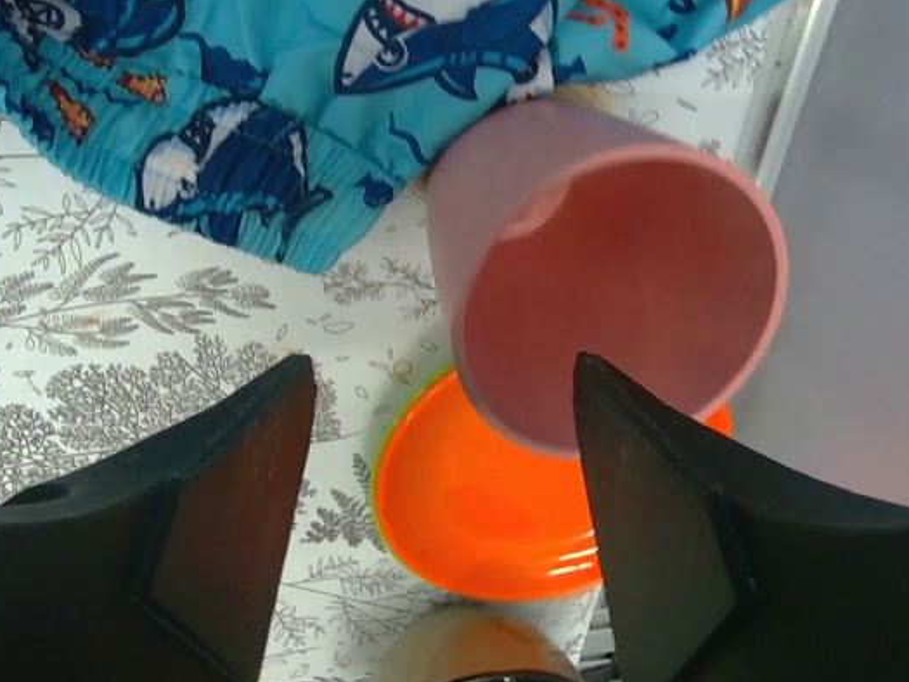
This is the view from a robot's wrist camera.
In what sideways direction, relative to this photo, does the pink cup have to be moved to line up with the gripper? -> left
Can you tell me whether the blue patterned cloth at (246, 44) is more than 2.1 inches from the gripper's fingertips in a straight line? (yes/no) -> yes
Which direction, right or left, takes the gripper closer to the orange plate at (480, 514)? -> right
Given the pink cup, is the blue patterned cloth at (246, 44) down or up from it in the picture? -> up
The pink cup won't move. To reach it, does the orange plate at (480, 514) go up or down in the image? -> up
Does forward motion of 0.8 inches put the gripper's fingertips on the far side of the point level with the orange plate at (480, 514)? (yes/no) -> no
